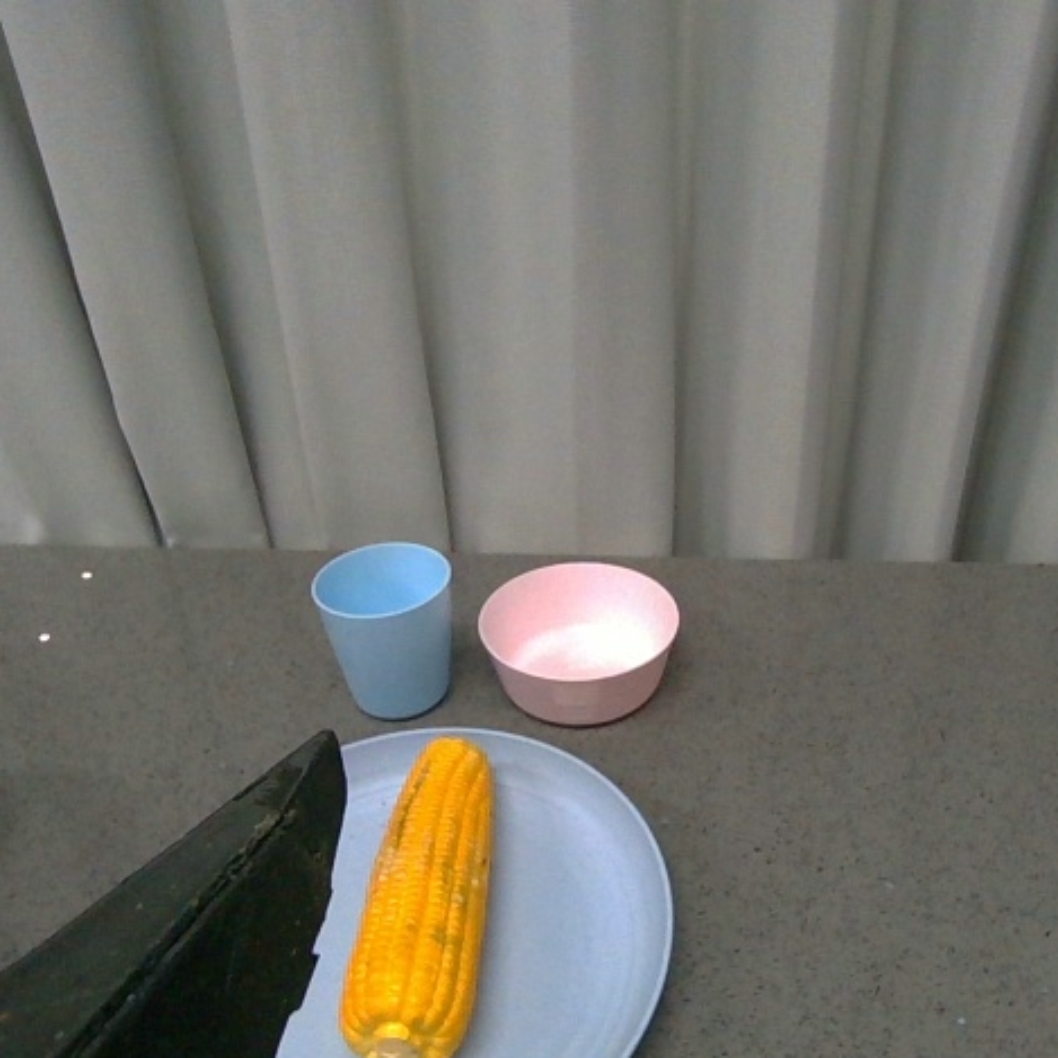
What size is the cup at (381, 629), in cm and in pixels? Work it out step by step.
Actual size ≈ 10.2 cm
Opposite edges: (381, 544), (381, 718)
Size in the image = 718 - 544 = 174 px
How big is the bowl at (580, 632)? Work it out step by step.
Actual size ≈ 11.2 cm
Opposite edges: (483, 644), (671, 644)
Size in the image = 671 - 483 = 188 px
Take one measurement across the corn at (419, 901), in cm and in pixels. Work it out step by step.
Actual size ≈ 4.7 cm
Opposite edges: (369, 890), (484, 916)
Size in the image = sqrt((484 - 369)^2 + (916 - 890)^2) = 118 px
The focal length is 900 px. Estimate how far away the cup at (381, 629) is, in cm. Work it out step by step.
Distance = focal length * actual size / size in the image = 900 * 10.2 / 174 = 52.8 cm
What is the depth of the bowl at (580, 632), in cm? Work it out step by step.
Distance = focal length * actual size / size in the image = 900 * 11.2 / 188 = 53.6 cm
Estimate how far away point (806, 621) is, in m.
0.61
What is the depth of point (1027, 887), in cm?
42.0
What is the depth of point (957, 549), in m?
0.72
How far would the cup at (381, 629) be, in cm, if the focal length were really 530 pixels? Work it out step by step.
Distance = focal length * actual size / size in the image = 530 * 10.2 / 174 = 31.1 cm
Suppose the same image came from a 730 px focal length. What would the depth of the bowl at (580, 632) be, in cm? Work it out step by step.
Distance = focal length * actual size / size in the image = 730 * 11.2 / 188 = 43.5 cm
